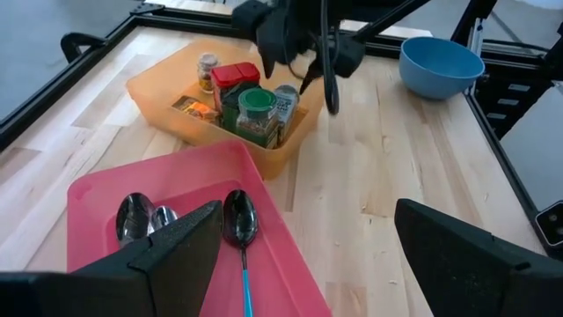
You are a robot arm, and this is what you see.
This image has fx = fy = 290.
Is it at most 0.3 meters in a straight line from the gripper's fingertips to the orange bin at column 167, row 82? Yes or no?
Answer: no
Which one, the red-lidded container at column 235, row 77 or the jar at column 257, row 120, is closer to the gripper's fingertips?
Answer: the jar
